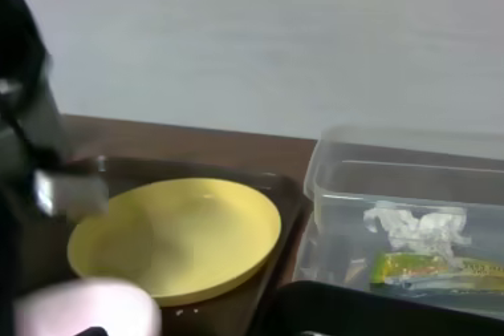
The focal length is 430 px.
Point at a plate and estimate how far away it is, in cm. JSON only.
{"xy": [183, 235], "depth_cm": 40.8}
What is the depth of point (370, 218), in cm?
37.7
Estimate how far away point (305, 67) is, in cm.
57.0
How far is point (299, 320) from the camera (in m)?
0.309
